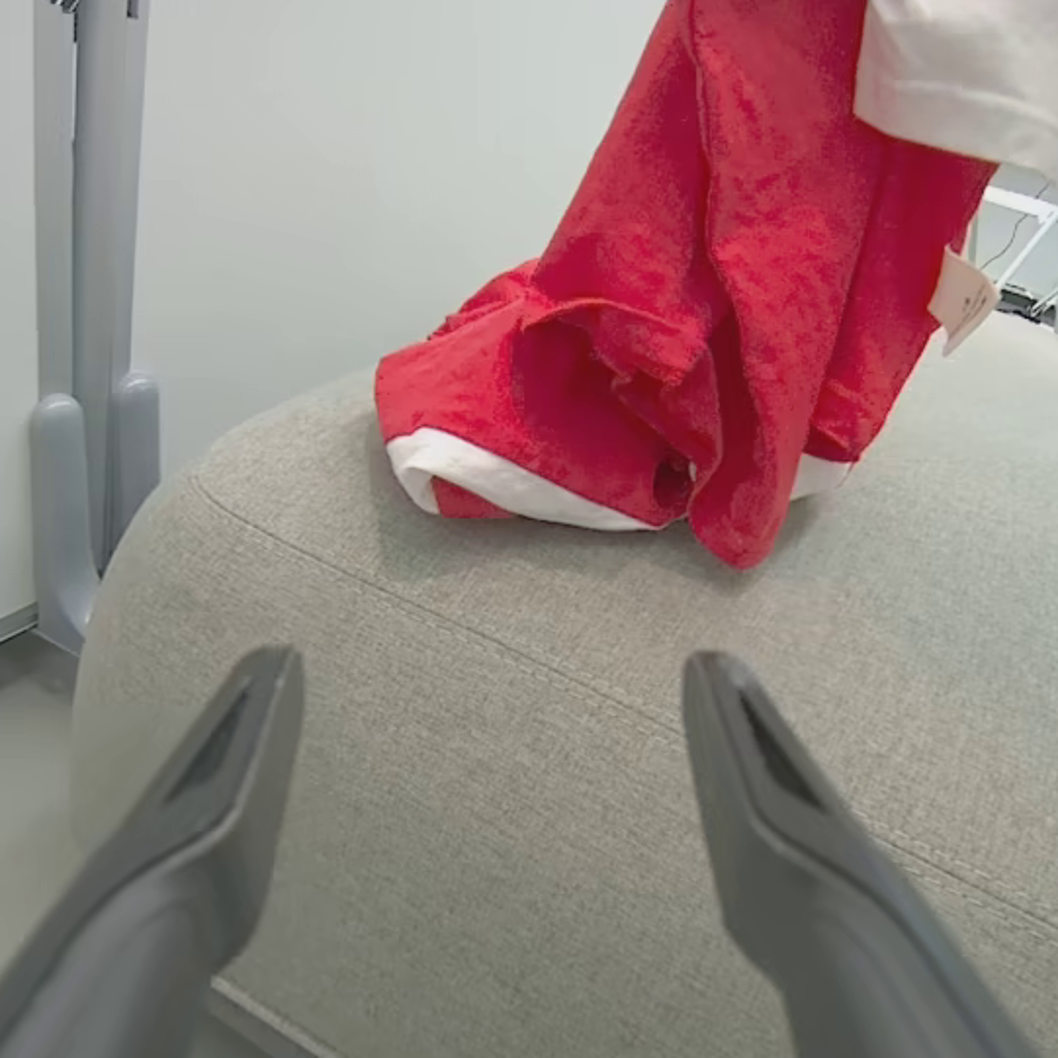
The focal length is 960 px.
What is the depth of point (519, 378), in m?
0.328
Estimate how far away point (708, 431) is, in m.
0.324
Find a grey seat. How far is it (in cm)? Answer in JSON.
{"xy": [1013, 622], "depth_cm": 37.1}
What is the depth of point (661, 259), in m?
0.305
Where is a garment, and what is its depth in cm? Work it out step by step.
Pixel: (658, 382)
Edges: (578, 195), (885, 417)
Size in pixels = sqrt((885 - 578)**2 + (417 - 195)**2) = 379 px
Physical size ~ 13.2 cm
Depth = focal length * physical size / size in pixels = 960 * 13.2 / 379 = 33.4 cm
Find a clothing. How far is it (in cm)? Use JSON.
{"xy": [1057, 65], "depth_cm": 26.5}
